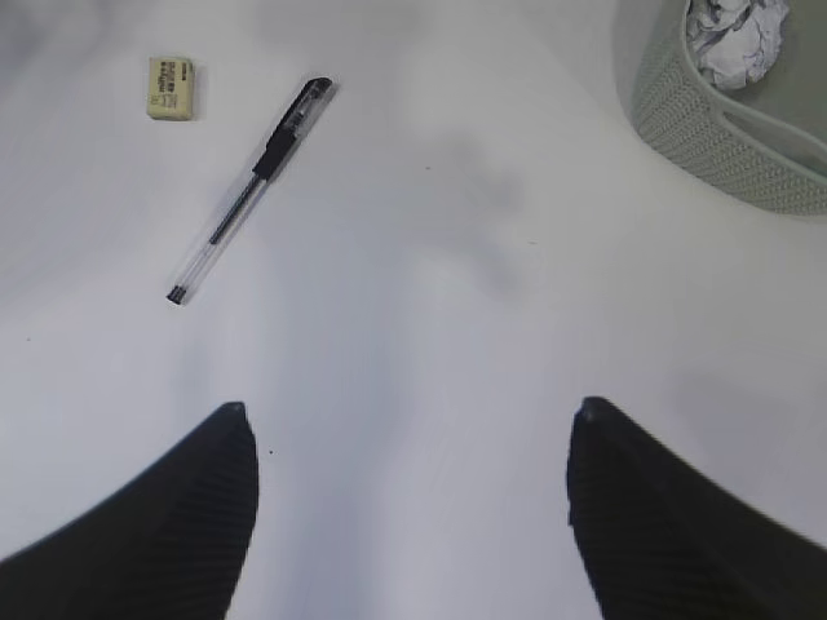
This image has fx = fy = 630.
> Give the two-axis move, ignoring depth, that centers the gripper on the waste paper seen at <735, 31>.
To aim the arm at the waste paper seen at <735, 31>, jog it 0.177 meters right and 0.056 meters up.
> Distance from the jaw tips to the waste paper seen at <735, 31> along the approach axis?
Only counting the approach direction, the waste paper seen at <735, 31> is forward of the fingertip plane by 0.257 meters.
